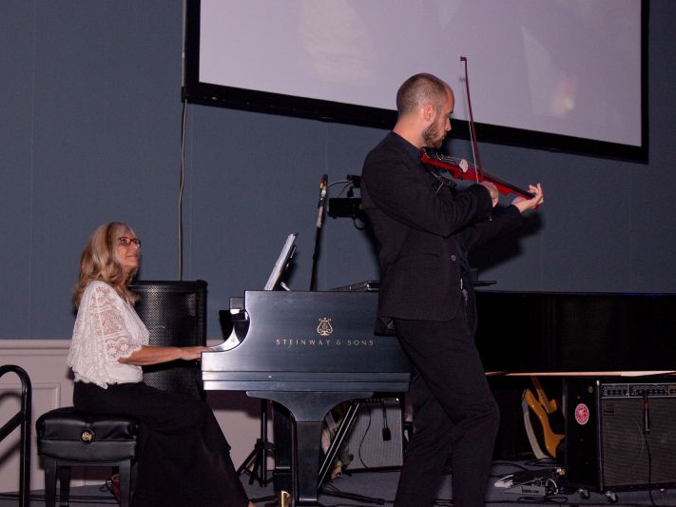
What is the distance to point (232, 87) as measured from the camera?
181 inches

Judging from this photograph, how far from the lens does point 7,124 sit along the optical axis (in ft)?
14.0

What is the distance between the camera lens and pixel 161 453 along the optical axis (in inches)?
129

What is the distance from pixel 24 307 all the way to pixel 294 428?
184 cm

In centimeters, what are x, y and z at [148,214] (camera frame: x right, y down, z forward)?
(-101, -21, 457)

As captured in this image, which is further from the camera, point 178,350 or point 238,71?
point 238,71

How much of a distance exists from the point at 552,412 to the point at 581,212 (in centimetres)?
145

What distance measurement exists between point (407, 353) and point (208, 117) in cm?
237

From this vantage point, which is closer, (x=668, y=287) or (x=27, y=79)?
(x=27, y=79)

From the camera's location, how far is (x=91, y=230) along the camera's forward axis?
4.45 meters

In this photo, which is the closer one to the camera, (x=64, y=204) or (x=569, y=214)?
(x=64, y=204)

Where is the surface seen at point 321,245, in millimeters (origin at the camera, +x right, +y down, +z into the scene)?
(-95, -45, 5045)

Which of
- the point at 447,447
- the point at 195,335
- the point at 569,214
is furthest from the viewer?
the point at 569,214

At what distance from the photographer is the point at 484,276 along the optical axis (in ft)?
18.1

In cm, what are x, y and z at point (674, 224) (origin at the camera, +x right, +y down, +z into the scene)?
(249, -21, 628)

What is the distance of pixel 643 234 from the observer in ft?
20.1

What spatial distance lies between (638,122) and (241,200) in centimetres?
300

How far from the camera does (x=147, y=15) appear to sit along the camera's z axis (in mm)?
4623

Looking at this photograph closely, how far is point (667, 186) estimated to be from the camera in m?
6.27

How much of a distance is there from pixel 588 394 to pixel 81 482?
2.59 meters

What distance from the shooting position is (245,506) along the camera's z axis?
3227 mm

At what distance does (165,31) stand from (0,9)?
84 cm

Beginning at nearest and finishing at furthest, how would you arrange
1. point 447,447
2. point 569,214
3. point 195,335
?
point 447,447 < point 195,335 < point 569,214
